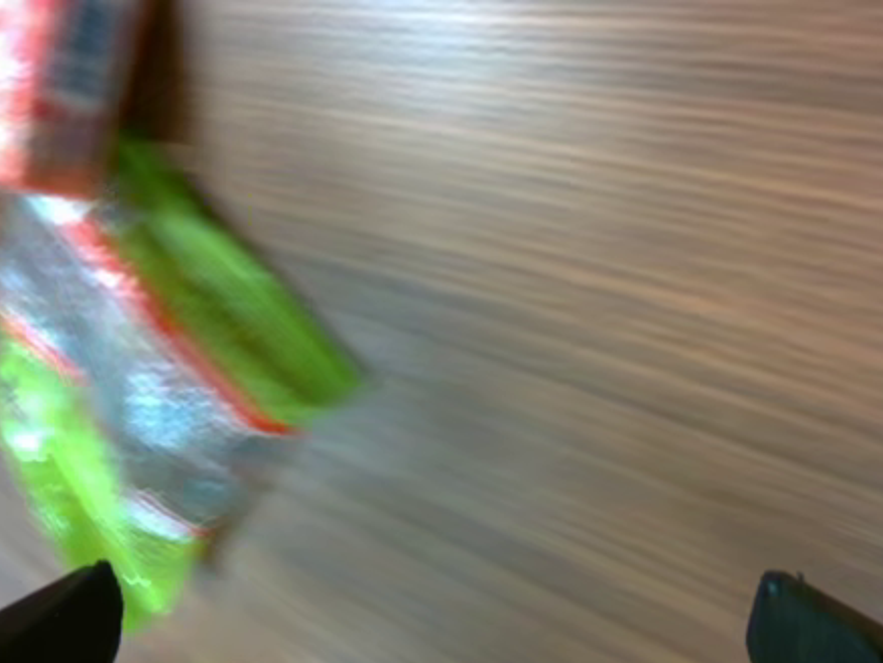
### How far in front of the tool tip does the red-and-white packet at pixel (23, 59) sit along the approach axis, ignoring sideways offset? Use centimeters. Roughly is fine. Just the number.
11

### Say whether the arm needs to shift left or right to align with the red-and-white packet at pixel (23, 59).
left

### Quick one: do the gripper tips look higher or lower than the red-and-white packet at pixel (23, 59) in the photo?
lower

